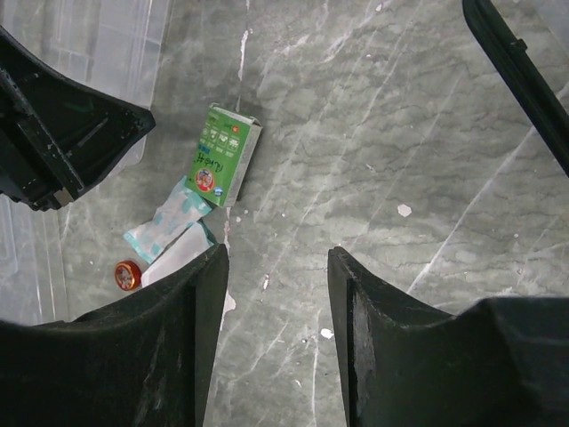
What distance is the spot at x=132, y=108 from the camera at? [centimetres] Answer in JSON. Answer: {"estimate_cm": 21.9}
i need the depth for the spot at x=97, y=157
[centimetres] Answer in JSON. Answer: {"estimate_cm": 20.0}
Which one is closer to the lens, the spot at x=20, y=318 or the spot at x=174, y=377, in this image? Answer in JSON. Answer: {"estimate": "spot at x=174, y=377"}
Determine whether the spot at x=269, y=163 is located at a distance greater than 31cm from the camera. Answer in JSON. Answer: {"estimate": false}
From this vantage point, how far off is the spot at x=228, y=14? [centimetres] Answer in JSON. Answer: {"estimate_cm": 22.6}
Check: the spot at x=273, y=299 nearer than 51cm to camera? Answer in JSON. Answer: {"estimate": true}
